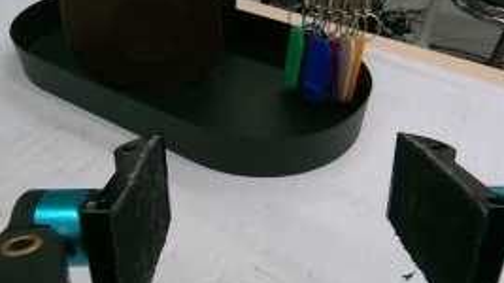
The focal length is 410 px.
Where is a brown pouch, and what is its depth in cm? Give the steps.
Position in the image: (140, 6)
Edges: (63, 22), (221, 22)
Apparent size = 221 - 63 = 158 px
Real size ~ 10.6 cm
Depth = focal length * real size / apparent size = 410 * 10.6 / 158 = 27.5 cm
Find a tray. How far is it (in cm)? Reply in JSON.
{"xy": [252, 116], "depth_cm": 28.9}
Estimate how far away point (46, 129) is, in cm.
27.5
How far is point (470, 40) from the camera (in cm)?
183.1
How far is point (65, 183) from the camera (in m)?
0.239
